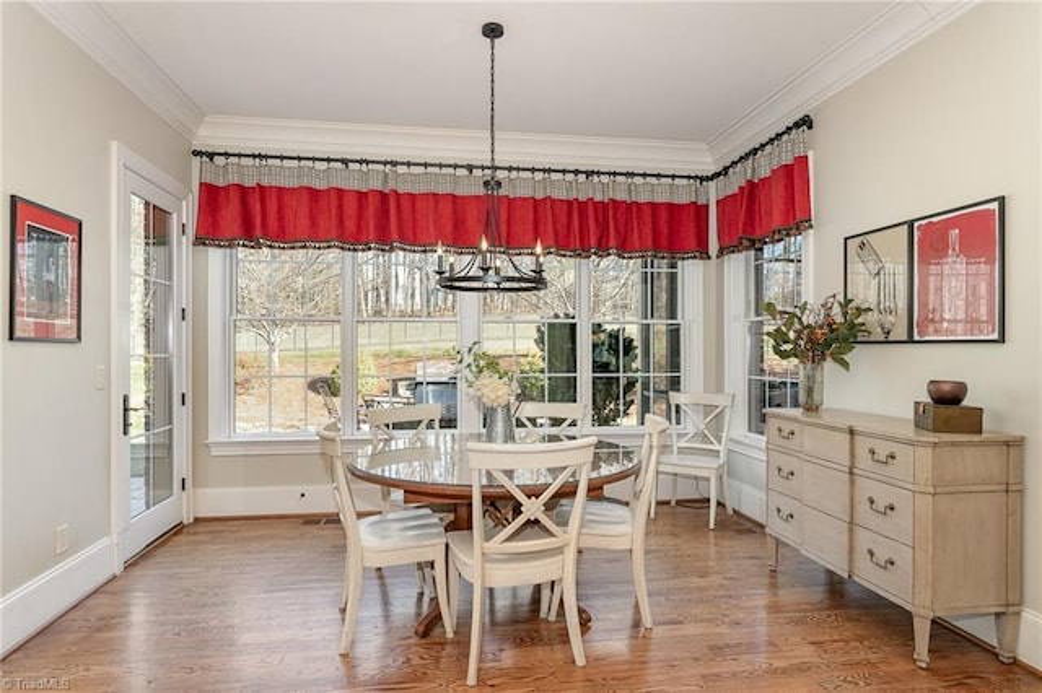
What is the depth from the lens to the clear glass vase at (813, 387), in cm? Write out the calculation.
Edges: (812, 362), (812, 412)
Physical size across the line of sight ≈ 27.0 cm
Size in the image = 412 − 362 = 50 px
Focal length ≈ 630 px
Distance = focal length × physical size / size in the image = 630 × 27.0 / 50 = 340.2 cm
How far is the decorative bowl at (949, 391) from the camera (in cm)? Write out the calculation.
Edges: (926, 391), (967, 392)
Physical size across the line of sight ≈ 16.8 cm
Size in the image = √((967 − 926)² + (392 − 391)²) = 41 px
Distance = focal length × physical size / size in the image = 630 × 16.8 / 41 = 258.1 cm
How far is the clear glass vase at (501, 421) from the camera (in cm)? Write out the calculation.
Edges: (499, 405), (499, 443)
Physical size across the line of sight ≈ 19.3 cm
Size in the image = 443 − 405 = 38 px
Distance = focal length × physical size / size in the image = 630 × 19.3 / 38 = 320.0 cm
